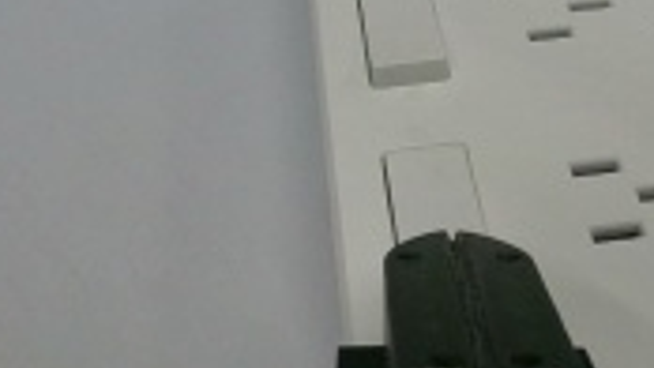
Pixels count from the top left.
Say how far the surface at 539,103 is from the surface at 479,24. Report lengths in mm. No need to be exact. Format: JSON Answer: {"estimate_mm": 22}
Does the gap between the lens and the surface at 84,80 exceed 120 millimetres? Format: JSON Answer: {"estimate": true}
How much distance separates the camera from the surface at 479,24 (mm)? No need to be exact. Format: JSON Answer: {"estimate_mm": 150}
Camera-to-surface at 539,103 range (mm)? No need to be exact. Format: JSON Answer: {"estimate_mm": 137}
What's the camera depth reading for the surface at 603,354 (mm)? No need to be exact. Format: JSON Answer: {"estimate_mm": 107}
For this image, determine the depth of the surface at 389,200. Report lengths in mm. No need to be exact. Format: JSON Answer: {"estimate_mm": 128}
